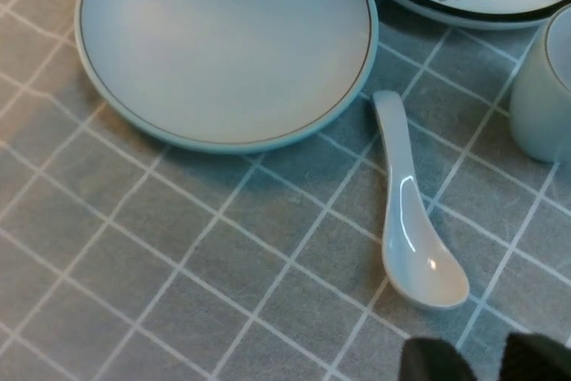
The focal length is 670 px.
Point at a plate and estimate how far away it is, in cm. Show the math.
Location: (227, 18)
Edge pixels: (76, 42), (376, 42)
Apparent size = 376 - 76 = 300 px
Real size ≈ 17.9 cm
Depth = focal length × real size / apparent size = 670 × 17.9 / 300 = 40.0 cm
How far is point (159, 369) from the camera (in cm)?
34.6
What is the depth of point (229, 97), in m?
0.40
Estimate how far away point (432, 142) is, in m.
0.41
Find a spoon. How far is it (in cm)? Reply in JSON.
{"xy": [424, 271], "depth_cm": 36.6}
